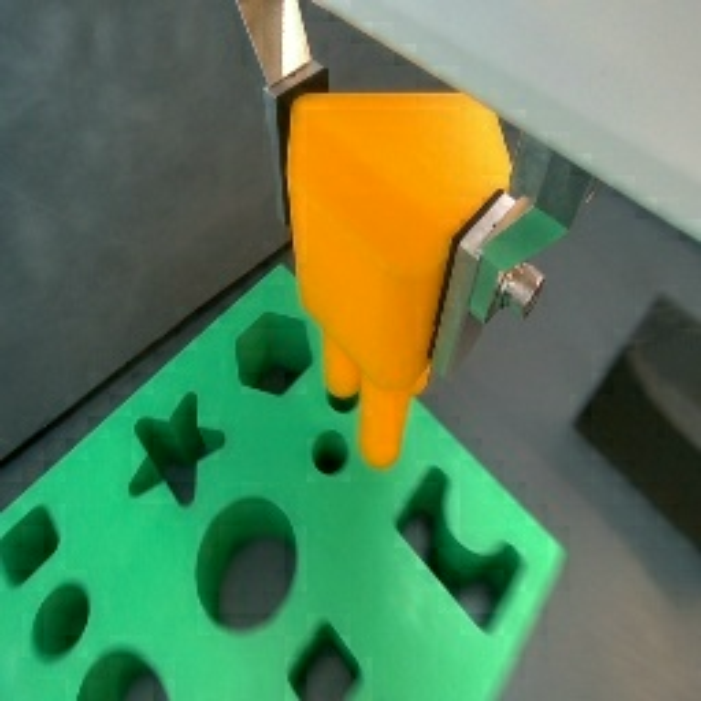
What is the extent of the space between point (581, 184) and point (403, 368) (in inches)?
2.61

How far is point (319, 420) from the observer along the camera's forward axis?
0.260 m

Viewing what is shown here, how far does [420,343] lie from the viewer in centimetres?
13.3

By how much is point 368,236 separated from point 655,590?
27.3cm

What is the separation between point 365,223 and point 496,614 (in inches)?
7.08

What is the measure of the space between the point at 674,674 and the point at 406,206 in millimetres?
271

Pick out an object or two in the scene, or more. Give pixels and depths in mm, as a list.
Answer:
- green foam board (165, 579): 217 mm
- hexagon cutout (269, 349): 320 mm

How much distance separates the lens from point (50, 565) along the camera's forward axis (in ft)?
0.721

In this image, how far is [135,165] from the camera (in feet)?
1.056

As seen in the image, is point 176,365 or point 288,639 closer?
point 288,639

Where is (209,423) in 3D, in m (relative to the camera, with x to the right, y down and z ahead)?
(-0.080, 0.031, 0.258)

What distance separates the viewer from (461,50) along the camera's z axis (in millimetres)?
73

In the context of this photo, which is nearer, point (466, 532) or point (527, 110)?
point (527, 110)

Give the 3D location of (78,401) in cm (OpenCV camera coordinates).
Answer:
(-19.5, 2.6, 31.4)

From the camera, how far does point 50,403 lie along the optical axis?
1.001 ft

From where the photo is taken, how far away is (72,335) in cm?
30.9

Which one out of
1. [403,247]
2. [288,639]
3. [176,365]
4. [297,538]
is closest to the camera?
[403,247]

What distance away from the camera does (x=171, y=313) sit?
1.122 ft
